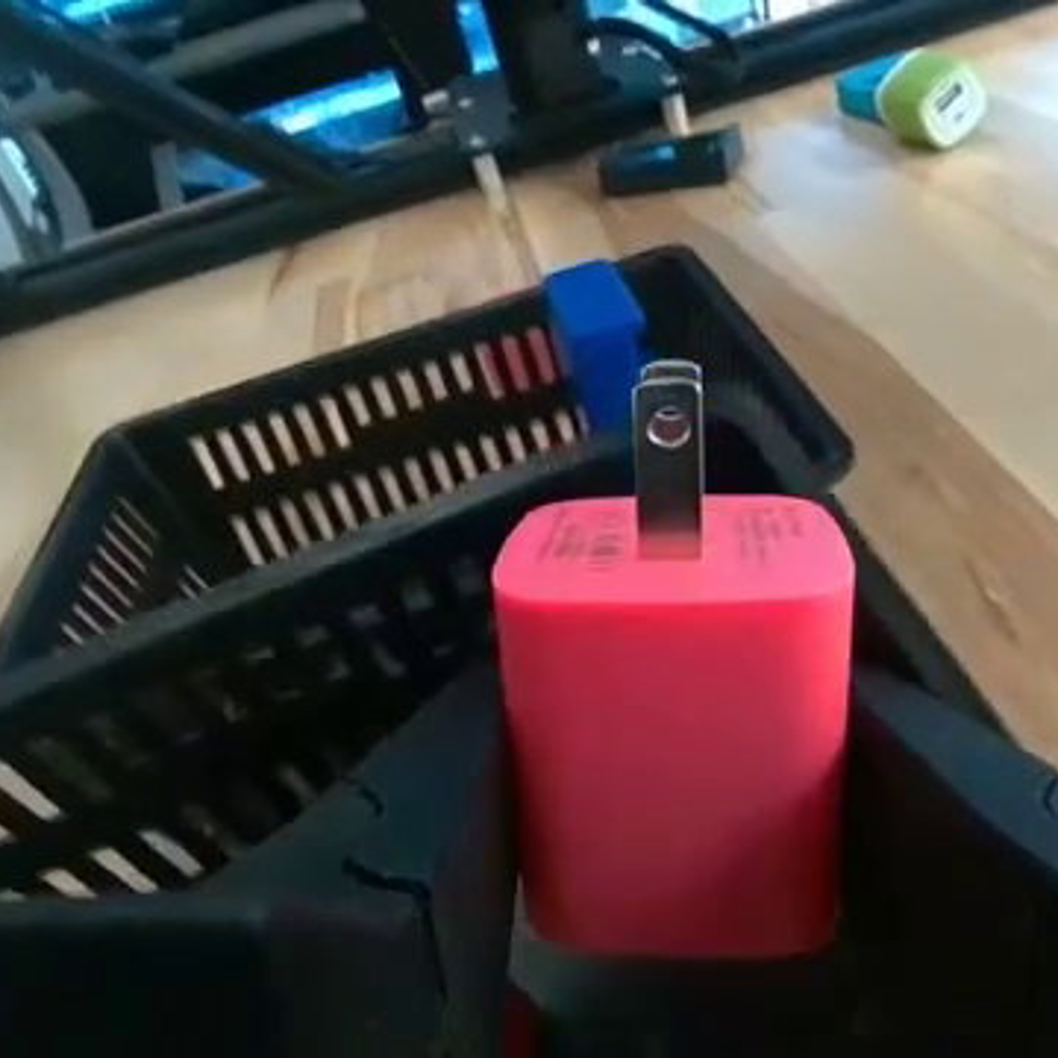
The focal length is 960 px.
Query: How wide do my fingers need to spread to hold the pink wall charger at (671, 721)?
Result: ~3.0 centimetres.
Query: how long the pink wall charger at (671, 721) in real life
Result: ~5.4 centimetres.
